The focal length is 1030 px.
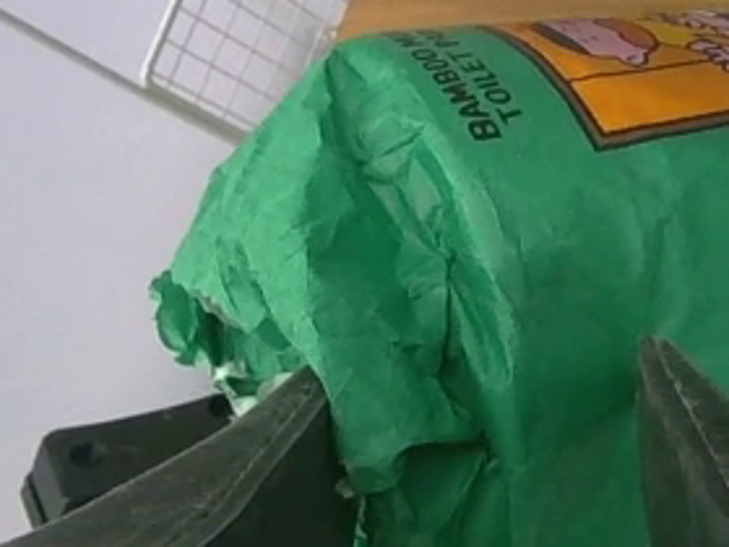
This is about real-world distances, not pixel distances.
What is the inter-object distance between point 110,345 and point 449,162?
2.233 ft

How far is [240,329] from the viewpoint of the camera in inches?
6.13

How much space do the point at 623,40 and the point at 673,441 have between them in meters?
0.079

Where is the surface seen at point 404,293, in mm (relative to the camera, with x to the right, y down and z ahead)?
(6, 2, 135)

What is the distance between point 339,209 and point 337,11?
0.743 metres

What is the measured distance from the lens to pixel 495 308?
127 millimetres

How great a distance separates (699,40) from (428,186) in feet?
0.199

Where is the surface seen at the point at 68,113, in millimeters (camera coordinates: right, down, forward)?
(-204, -114, 757)

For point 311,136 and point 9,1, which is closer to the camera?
point 311,136

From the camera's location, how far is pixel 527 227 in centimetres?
12.9

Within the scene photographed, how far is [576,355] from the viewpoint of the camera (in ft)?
0.430

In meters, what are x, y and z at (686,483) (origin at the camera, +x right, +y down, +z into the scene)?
(0.030, 0.020, 0.094)

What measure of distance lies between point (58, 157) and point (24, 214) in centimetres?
4.7

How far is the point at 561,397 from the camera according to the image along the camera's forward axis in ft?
0.429

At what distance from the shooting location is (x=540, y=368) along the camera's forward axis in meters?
0.129

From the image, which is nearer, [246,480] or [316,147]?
[246,480]

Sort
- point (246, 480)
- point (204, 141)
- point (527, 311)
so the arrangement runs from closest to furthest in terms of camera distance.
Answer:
point (246, 480)
point (527, 311)
point (204, 141)

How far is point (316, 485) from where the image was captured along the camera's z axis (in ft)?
0.384

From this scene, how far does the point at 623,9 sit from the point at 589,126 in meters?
0.188

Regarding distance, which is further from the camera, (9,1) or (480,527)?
(9,1)

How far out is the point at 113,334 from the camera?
0.783m

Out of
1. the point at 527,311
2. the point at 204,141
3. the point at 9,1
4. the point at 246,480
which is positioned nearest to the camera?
the point at 246,480

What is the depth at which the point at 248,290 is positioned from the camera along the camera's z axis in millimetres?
147
